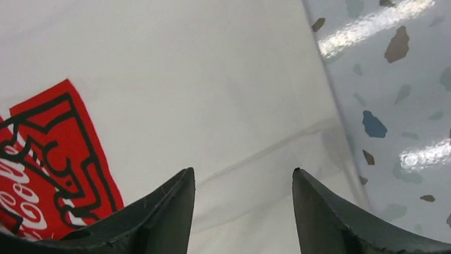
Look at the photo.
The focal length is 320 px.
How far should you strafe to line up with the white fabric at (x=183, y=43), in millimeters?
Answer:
48 left
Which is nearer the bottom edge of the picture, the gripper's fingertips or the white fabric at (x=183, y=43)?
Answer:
the gripper's fingertips
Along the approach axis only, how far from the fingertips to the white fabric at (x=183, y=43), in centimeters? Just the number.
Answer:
13.7
